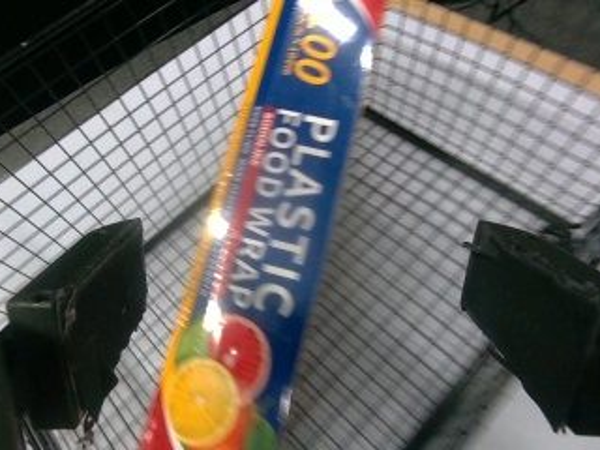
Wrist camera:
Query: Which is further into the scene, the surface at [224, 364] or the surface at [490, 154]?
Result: the surface at [490, 154]
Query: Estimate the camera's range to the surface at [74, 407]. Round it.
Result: 6 cm
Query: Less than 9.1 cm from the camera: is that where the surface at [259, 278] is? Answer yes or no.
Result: no
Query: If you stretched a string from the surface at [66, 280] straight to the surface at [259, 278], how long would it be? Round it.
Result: 10 cm
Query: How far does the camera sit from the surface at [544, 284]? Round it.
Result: 7 cm
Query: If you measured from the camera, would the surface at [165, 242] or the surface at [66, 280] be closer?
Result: the surface at [66, 280]
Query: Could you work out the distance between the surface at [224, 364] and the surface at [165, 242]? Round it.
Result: 15 cm
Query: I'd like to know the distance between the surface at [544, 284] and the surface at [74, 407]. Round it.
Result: 8 cm
